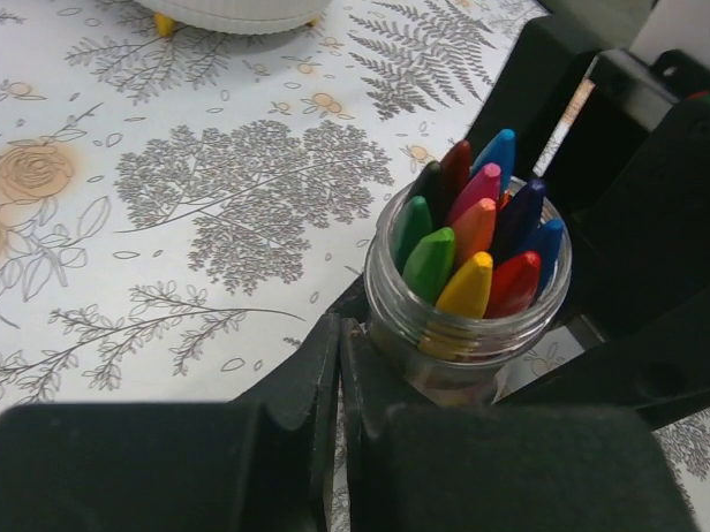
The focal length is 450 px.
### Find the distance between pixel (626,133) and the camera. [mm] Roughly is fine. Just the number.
143

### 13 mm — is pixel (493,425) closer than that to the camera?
No

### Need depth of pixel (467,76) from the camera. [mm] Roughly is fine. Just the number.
304

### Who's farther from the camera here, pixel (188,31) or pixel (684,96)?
pixel (188,31)

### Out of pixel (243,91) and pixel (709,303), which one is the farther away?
pixel (243,91)

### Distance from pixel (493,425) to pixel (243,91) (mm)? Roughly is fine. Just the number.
231

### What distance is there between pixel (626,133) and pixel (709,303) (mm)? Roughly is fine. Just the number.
66

